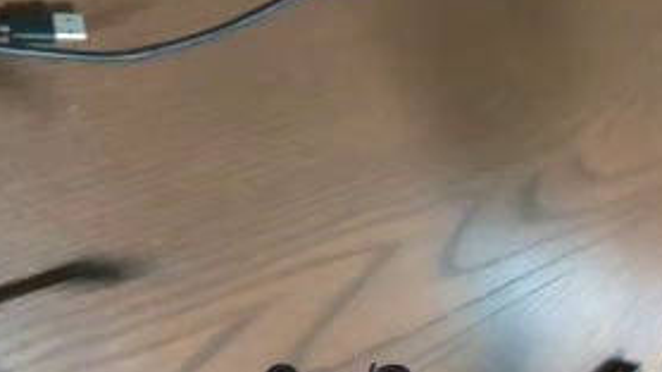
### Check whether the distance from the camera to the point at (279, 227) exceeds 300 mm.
Yes.

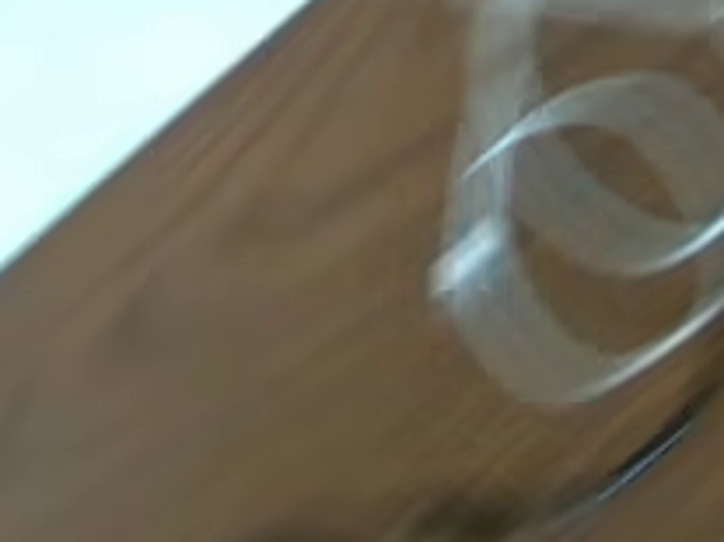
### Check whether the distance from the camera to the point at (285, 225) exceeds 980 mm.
No.

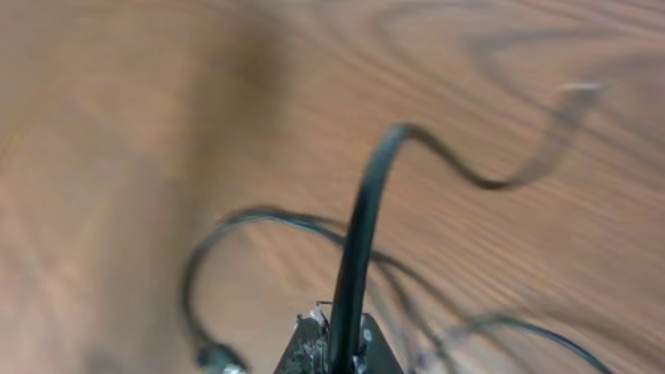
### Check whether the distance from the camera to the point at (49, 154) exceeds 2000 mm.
No.

